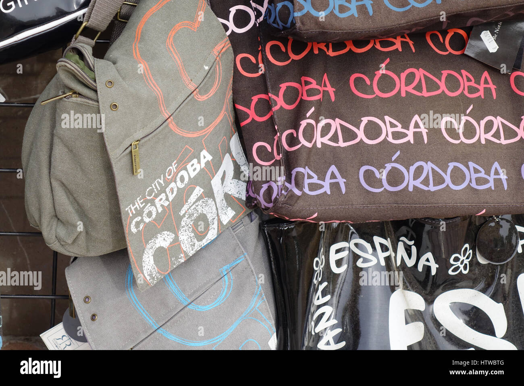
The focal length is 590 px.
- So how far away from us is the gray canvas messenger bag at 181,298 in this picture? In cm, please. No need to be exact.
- Approx. 76 cm.
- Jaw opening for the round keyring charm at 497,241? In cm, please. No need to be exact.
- Approx. 6 cm.
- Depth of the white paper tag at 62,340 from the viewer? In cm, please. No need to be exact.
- Approx. 79 cm.
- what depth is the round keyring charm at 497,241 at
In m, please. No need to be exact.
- Approx. 0.82 m.
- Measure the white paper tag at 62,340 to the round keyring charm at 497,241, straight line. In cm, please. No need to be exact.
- Approx. 61 cm.
